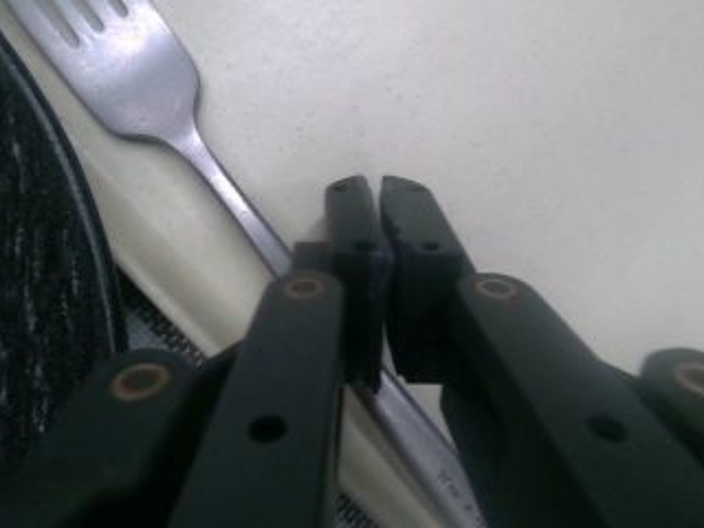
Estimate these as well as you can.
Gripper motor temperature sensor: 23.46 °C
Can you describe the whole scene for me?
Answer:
A dark gripper with its two fingers close together reaches over a silver metal fork. The fork lies diagonally on a pale, lightly speckled surface. At the left is part of a dark, streaky object with a curved edge, and a dark textured surface shows below the pale one.
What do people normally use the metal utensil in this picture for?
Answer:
Eating food
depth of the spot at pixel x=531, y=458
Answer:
5.6 cm
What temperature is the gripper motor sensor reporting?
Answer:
The gripper motor temperature sensor reads 23.46 °C.
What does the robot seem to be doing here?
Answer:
Picking up or placing a fork
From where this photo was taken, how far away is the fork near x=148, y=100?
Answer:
10.0 cm
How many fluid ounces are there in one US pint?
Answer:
16 US fluid ounces
